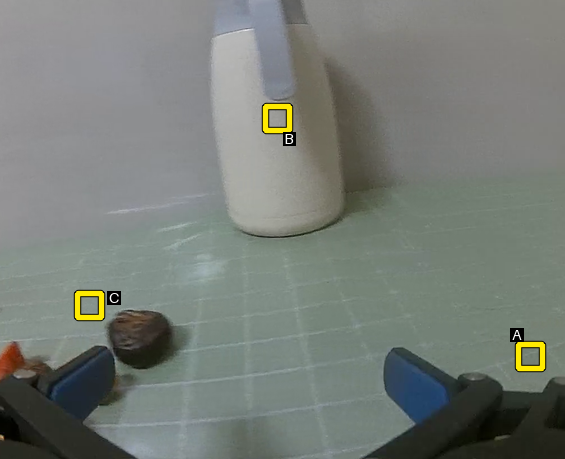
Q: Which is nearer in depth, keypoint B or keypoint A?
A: keypoint A
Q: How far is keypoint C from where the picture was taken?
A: 34.5 centimeters
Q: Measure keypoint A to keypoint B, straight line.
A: 29.2 centimeters
